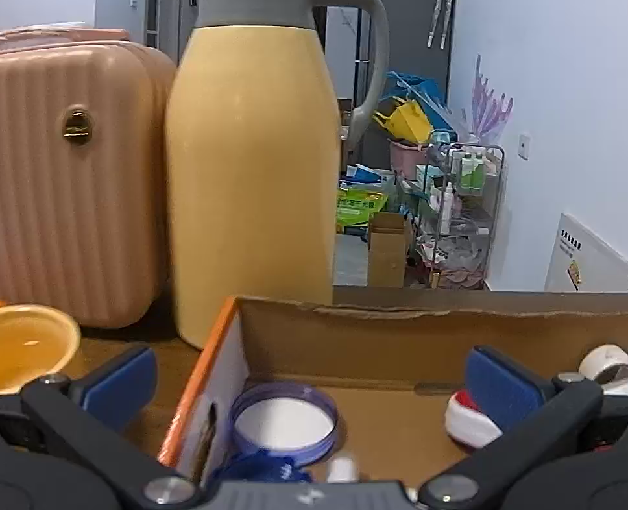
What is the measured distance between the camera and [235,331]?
1.048ft

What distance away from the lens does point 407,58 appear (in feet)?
8.875

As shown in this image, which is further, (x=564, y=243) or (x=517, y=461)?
(x=564, y=243)

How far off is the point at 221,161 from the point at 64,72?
13.5 cm

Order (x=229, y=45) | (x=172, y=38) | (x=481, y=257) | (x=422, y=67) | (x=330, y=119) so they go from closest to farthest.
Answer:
1. (x=229, y=45)
2. (x=330, y=119)
3. (x=481, y=257)
4. (x=422, y=67)
5. (x=172, y=38)

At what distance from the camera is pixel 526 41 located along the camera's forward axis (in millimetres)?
1619

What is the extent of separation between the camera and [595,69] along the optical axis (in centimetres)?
116.0

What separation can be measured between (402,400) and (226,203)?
0.190 m

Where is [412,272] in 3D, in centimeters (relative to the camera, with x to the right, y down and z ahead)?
(46.4, 8.5, 224.8)

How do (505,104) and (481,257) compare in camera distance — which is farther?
(481,257)

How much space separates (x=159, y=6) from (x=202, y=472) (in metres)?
4.000

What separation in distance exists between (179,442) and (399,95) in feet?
8.586

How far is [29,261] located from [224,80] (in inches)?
8.55

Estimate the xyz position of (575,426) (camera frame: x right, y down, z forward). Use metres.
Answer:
(0.049, 0.033, 0.078)

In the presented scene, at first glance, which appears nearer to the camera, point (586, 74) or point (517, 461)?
point (517, 461)

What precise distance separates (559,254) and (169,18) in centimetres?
350.5

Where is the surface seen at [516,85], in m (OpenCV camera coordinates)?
(0.816, -0.672, 1.742)

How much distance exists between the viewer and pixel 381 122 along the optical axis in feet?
8.731

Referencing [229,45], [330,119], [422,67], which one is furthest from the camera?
[422,67]

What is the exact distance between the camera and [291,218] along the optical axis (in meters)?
0.357

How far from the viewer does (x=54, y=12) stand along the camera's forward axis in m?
2.143

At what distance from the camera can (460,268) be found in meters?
2.082

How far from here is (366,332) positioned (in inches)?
13.17
